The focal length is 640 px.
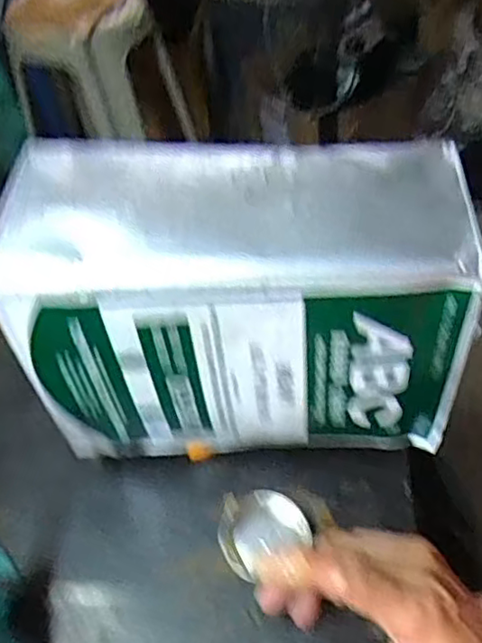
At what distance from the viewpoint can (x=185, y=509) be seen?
1.299ft

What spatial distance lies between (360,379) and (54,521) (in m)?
0.21

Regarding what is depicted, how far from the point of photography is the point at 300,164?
1.089ft

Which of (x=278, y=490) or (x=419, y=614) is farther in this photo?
(x=278, y=490)

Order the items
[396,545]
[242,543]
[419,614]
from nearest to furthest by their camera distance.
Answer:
[419,614] < [396,545] < [242,543]

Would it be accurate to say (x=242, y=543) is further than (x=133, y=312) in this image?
Yes

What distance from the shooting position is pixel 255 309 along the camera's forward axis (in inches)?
11.78

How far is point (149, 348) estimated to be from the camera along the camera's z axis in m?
0.32

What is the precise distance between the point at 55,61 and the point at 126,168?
1.15 m

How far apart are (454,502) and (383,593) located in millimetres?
982

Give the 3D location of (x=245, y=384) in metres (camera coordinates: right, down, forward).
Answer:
(0.004, 0.034, 0.341)

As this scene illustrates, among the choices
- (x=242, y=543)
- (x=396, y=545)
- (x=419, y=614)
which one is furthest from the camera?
(x=242, y=543)

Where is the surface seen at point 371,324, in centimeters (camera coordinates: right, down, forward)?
(6.4, 0.2, 30.7)

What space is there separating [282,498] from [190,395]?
0.290 ft

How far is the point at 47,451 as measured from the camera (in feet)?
1.44

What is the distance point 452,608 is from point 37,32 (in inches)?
51.94

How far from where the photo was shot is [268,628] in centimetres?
33.6

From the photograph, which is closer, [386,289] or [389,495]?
[386,289]

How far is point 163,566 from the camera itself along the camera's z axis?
0.37 meters

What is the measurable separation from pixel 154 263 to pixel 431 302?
129 millimetres

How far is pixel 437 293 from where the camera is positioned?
0.944 feet

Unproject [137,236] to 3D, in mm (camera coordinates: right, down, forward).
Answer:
(-47, -39, 314)

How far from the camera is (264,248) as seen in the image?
0.30 m
